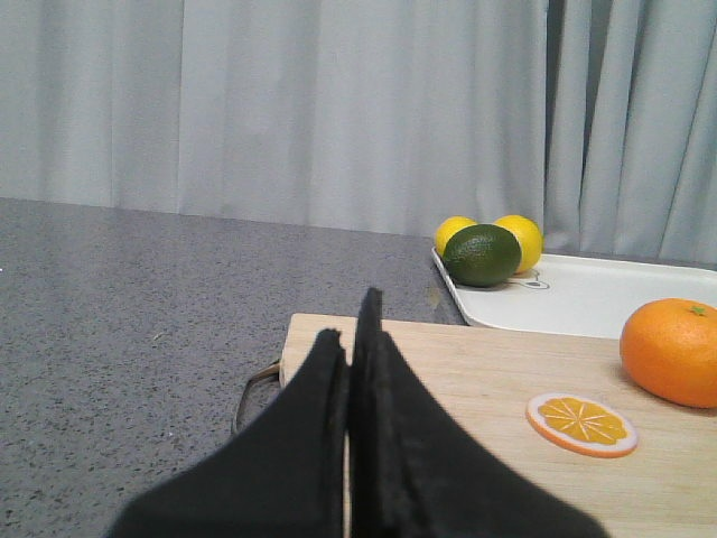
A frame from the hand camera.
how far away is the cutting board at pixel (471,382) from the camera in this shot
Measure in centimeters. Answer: 34.5cm.
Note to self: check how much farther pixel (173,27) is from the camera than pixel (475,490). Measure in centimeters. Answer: 64.2cm.
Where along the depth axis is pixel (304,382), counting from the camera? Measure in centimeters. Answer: 9.6cm.
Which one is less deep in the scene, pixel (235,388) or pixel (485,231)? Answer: Pixel (235,388).
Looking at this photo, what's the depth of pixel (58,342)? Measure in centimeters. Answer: 37.7cm.
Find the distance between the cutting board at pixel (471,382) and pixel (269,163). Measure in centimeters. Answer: 50.1cm.
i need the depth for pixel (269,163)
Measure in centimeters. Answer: 76.1cm.
